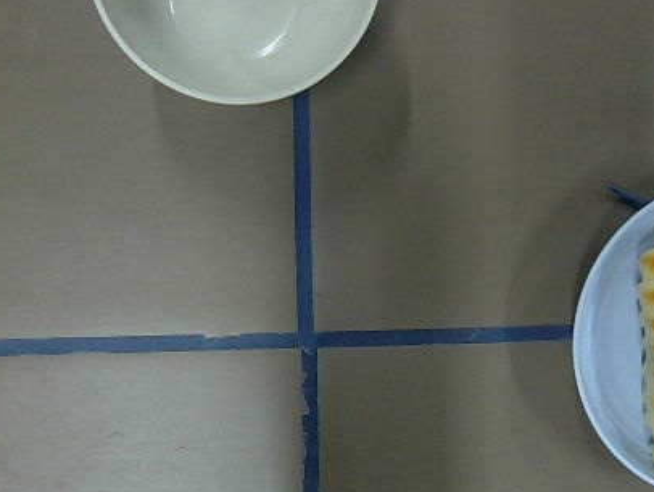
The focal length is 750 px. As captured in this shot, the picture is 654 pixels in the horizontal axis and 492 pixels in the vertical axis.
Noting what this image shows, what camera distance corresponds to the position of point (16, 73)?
0.45 meters

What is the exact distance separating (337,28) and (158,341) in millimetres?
212

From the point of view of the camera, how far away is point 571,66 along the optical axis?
0.47 meters

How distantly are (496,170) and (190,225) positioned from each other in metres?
0.19

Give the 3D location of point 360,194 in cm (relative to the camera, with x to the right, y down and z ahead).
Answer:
(2.0, -3.2, 46.3)

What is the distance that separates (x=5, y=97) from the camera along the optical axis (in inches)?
17.86

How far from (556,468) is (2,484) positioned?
34.6 centimetres

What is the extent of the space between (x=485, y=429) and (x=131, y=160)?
27.6cm

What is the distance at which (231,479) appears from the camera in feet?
1.51

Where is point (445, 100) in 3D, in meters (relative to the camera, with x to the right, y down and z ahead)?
(0.073, -0.089, 0.466)

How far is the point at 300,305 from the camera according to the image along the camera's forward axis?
0.46m

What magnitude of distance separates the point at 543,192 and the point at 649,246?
75mm

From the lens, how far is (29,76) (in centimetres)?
45.5

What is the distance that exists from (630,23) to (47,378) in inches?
16.59

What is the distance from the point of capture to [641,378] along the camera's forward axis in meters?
0.47

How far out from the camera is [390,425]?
0.46m

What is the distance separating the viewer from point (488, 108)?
46.8 centimetres

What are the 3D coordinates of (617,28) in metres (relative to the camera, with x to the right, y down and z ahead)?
(0.182, -0.136, 0.472)
